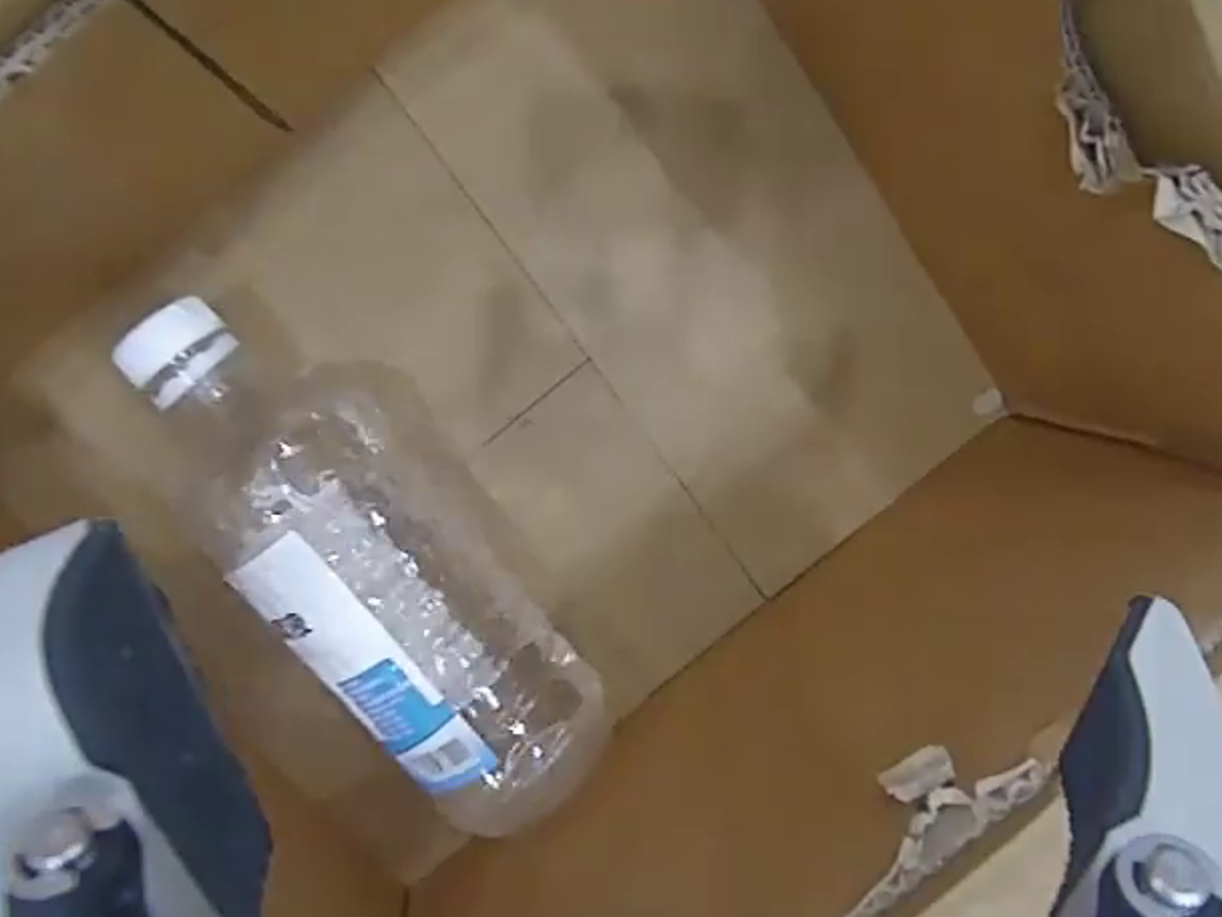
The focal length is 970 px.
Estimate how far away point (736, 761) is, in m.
0.289
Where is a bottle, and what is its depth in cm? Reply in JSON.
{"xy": [320, 523], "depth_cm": 28.4}
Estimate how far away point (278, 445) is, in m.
0.308
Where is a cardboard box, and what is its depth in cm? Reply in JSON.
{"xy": [955, 51], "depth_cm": 23.0}
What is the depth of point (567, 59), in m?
0.299
